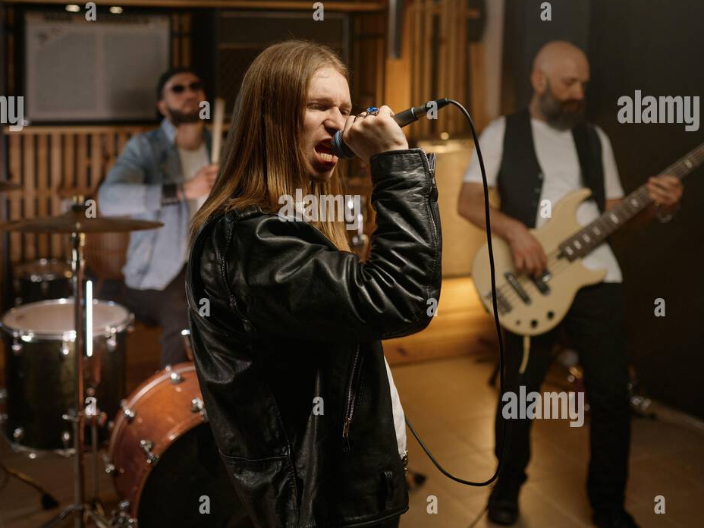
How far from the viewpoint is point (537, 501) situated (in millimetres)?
4127

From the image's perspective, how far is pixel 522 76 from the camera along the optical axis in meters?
5.53

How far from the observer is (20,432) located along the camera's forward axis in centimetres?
385

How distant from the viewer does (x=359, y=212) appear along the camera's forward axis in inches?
171

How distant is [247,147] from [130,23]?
145 inches

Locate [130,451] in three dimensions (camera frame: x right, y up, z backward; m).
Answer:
(-0.74, -0.63, -3.27)

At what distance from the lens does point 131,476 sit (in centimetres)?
325

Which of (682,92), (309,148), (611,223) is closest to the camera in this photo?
(309,148)

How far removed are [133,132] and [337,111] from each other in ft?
12.5

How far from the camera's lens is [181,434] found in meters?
3.11

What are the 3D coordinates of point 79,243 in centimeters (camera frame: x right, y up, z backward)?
(-95, 7, -336)

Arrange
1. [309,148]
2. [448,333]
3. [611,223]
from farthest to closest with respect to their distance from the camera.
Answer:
[448,333], [611,223], [309,148]

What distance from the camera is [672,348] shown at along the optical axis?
5.14 metres

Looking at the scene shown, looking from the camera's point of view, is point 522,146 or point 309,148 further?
point 522,146

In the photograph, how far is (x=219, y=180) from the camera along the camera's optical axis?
196 cm

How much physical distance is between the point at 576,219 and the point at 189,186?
1.69 m

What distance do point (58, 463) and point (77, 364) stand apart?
1.28 m

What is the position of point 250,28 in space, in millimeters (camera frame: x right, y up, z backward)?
(-563, 1311, -5385)

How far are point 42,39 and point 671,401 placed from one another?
3.82 m

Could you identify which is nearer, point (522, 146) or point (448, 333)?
point (522, 146)

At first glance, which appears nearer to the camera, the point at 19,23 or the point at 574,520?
the point at 574,520

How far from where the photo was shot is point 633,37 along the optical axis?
5167 mm

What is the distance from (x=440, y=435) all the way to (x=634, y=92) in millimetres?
2073
